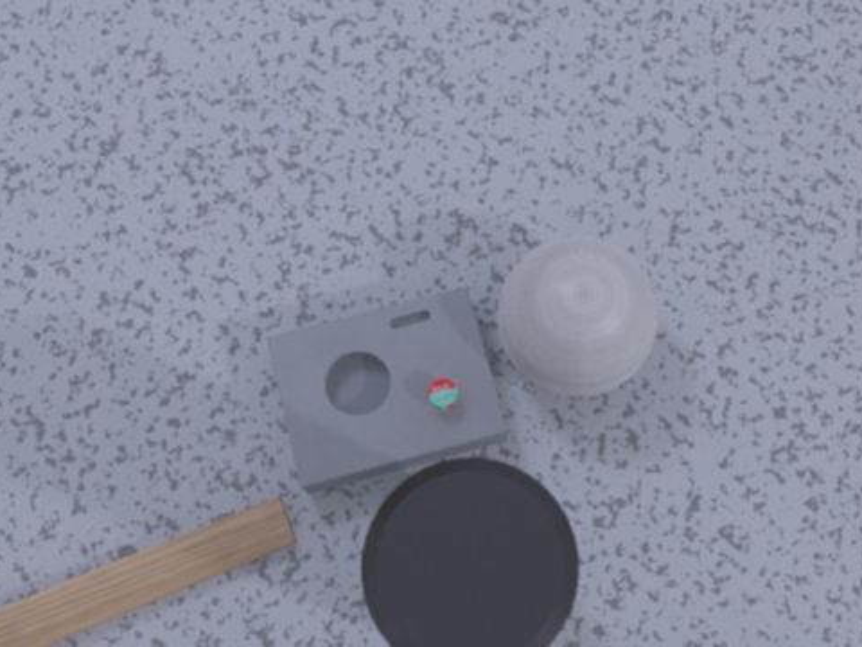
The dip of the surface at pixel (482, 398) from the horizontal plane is 0°.
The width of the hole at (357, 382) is 2.4 cm.
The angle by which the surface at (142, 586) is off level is 0°.
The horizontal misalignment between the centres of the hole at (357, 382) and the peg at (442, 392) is 3.1 cm.
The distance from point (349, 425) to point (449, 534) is 13.0 cm.
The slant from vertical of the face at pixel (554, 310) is 67°.
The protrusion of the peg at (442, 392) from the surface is 0.8 cm.
